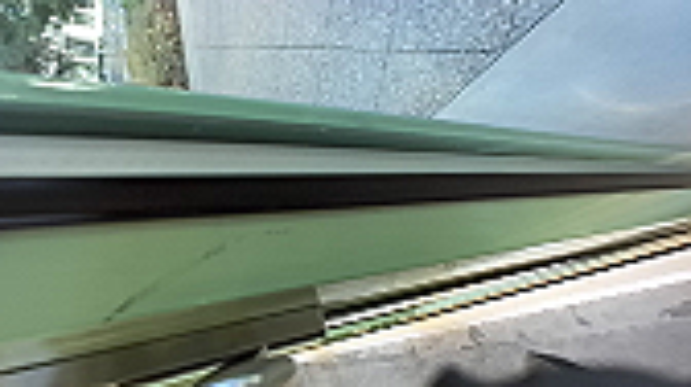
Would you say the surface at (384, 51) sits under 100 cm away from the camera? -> nope
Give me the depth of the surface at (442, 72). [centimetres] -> approximately 122.5 cm
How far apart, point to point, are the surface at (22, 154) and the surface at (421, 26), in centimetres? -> approximately 126.9 cm
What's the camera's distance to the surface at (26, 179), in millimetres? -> approximately 131 mm
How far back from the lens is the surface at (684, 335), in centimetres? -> approximately 76.7 cm
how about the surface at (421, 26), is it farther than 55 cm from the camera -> yep
